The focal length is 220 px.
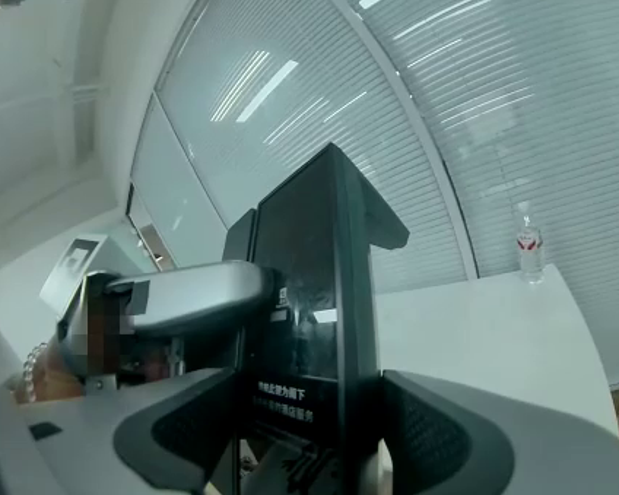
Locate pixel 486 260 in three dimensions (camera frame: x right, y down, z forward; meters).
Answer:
(0.588, 0.033, 0.612)

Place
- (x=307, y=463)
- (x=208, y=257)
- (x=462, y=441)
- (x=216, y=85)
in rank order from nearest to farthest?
(x=462, y=441) → (x=307, y=463) → (x=216, y=85) → (x=208, y=257)

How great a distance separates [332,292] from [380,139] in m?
0.715

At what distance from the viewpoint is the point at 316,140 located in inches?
30.95

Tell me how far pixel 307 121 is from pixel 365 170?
284 millimetres

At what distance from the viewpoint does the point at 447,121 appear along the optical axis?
1.754 ft

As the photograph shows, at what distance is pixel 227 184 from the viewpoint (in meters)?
1.144

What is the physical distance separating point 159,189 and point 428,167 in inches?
74.23

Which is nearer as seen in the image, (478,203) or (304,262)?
(304,262)

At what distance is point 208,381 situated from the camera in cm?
8.5

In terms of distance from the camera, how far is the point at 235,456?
0.092 m

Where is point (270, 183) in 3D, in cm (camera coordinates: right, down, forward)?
(-17.4, -29.2, 98.2)

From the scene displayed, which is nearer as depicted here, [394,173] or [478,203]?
[478,203]

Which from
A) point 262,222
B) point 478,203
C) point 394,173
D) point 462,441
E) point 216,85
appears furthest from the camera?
point 216,85

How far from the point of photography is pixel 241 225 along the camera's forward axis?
156mm

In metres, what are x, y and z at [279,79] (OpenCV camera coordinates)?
(-0.115, -0.644, 0.743)

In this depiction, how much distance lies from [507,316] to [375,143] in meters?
0.647

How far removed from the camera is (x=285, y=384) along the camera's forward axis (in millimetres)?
96

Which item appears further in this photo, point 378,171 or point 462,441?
point 378,171

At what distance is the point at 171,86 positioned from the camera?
3.466 ft

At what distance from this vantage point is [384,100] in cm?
60.6

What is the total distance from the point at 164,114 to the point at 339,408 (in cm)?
173.5

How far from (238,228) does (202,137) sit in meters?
1.232
